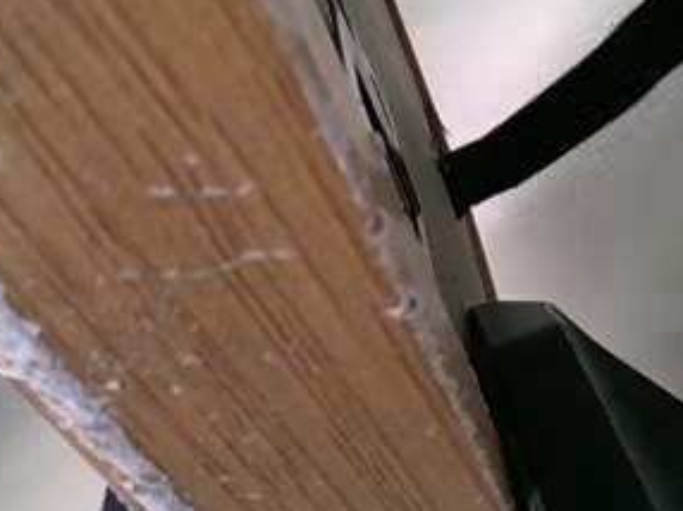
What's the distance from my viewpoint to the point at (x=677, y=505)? The depth is 0.063 m.
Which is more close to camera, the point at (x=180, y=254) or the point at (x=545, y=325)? The point at (x=180, y=254) sits closer.
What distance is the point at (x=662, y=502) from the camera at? Depth: 0.062 m.
